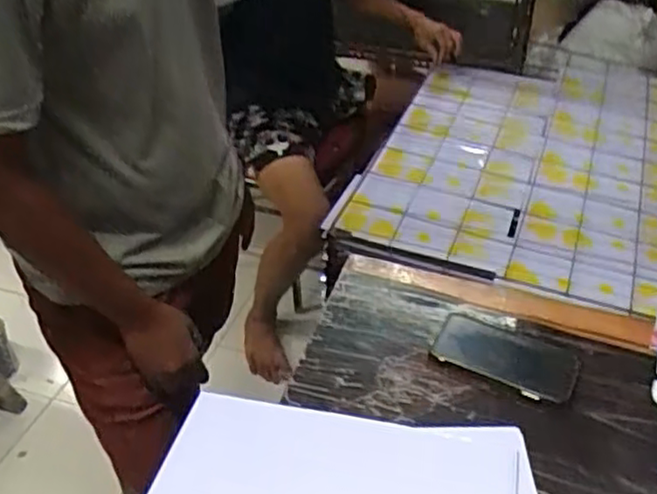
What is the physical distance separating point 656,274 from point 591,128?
0.500 meters

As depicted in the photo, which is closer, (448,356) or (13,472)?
(448,356)

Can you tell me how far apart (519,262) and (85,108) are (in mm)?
834

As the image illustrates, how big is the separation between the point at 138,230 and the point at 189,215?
2.56 inches

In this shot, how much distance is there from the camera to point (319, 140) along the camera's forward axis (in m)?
1.798

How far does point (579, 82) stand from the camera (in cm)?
190.6

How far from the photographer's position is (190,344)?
0.914m

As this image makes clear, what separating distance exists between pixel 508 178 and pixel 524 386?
79.4 centimetres

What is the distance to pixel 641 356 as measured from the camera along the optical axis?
832 millimetres

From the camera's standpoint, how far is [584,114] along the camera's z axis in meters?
1.900

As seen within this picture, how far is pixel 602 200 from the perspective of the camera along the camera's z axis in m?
1.432

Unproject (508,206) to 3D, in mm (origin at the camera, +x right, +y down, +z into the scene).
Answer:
(361, -80, 1396)

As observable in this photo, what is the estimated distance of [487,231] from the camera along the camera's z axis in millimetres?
1353

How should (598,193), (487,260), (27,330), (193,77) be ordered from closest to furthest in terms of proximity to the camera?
1. (193,77)
2. (487,260)
3. (598,193)
4. (27,330)

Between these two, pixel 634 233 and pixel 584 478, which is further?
pixel 634 233

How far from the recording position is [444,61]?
2.156 metres

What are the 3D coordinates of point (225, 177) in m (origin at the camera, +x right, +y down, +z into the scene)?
(-0.148, -0.100, 1.017)

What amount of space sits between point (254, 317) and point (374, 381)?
1167 millimetres

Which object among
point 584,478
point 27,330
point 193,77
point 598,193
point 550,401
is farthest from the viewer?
point 27,330

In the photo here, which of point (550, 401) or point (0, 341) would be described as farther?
point (0, 341)

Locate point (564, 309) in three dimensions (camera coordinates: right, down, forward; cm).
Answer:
(29.7, 7.8, 87.4)

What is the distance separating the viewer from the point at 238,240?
125.9cm

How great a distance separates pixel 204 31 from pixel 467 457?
60.1 centimetres
